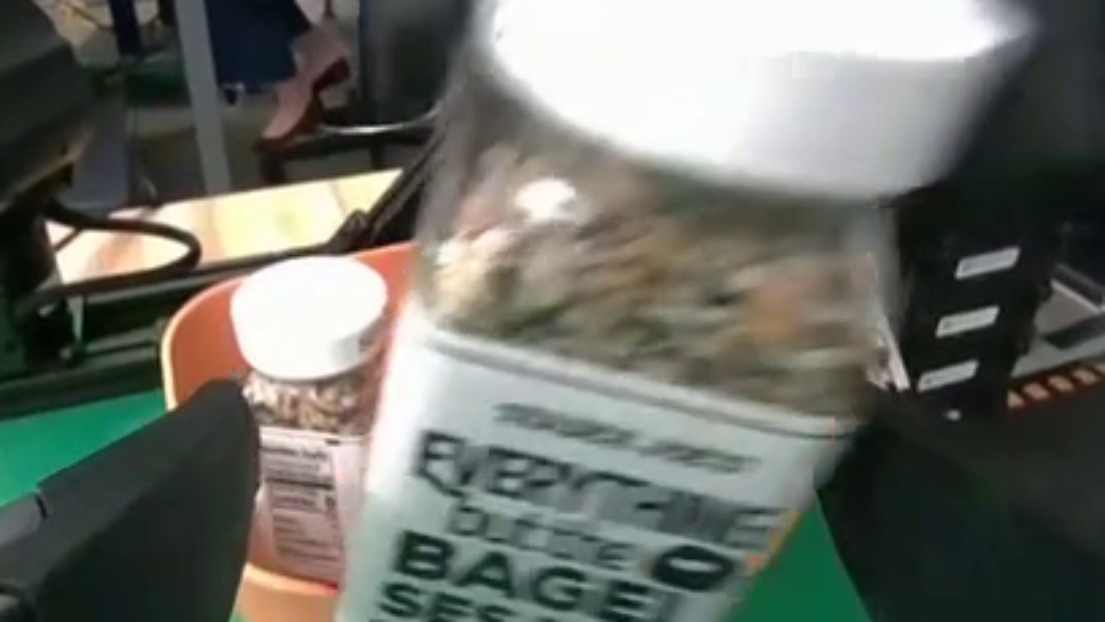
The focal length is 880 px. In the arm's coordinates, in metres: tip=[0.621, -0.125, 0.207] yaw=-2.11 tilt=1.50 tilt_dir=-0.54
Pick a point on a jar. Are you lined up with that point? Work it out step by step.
Jar: at (665, 317)
Where the gripper would land if lowered straight down: (535, 423)
Offset right in the picture: about 0.012 m
Offset up in the picture: about -0.020 m (measured in the arm's xy plane; from this camera angle, the point appears above the landing spot)
Picture right, in the arm's axes = (cos(yaw), sin(yaw)) = (cos(-2.11), sin(-2.11)) = (-0.513, -0.858)
Picture up, in the arm's axes = (-sin(yaw), cos(yaw)) = (0.858, -0.513)
Move = offset right * picture right + offset up * picture up = 0.012 * (-0.513, -0.858) + (-0.020) * (0.858, -0.513) = (-0.023, 0.000) m
Target = tip + move = (0.621, -0.125) + (-0.023, 0.000) = (0.598, -0.125) m
Distance to move = sqrt((-0.023)^2 + 0.000^2) = 0.023 m
Lined up (within 0.02 m)? 0.023 >= 0.02, so no
